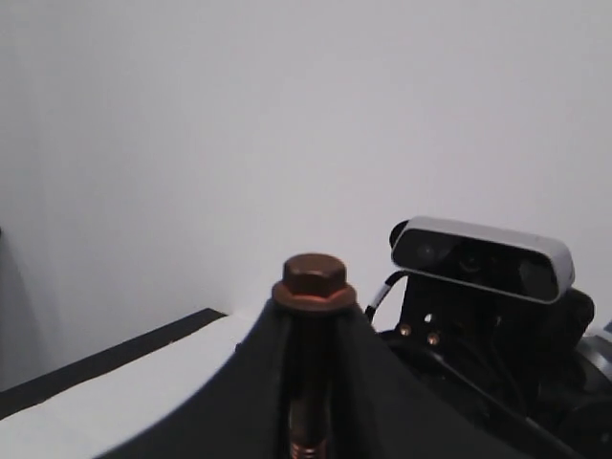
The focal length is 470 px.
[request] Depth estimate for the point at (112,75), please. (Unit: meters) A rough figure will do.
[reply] 0.98 m or so.
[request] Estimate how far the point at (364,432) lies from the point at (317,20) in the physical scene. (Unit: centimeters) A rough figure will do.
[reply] Roughly 73 cm in a straight line.
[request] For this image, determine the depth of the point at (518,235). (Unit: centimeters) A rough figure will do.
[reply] Looks like 21 cm.
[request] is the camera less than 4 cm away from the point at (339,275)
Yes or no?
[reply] No.
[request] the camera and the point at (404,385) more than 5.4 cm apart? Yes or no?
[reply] Yes.
